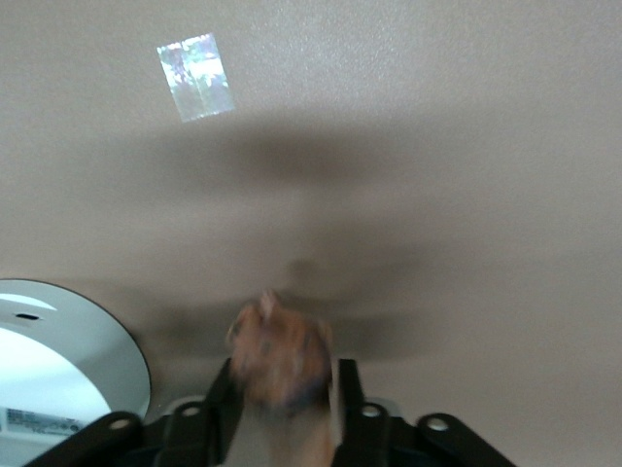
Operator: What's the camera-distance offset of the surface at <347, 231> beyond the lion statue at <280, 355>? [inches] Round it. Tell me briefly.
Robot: 2 inches more distance.
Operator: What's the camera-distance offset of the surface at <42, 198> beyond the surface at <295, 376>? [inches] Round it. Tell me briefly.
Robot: 2 inches more distance.
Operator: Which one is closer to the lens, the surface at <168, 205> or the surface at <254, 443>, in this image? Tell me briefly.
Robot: Closer: the surface at <168, 205>
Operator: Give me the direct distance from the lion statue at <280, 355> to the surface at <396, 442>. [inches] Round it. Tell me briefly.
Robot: About 2 inches.
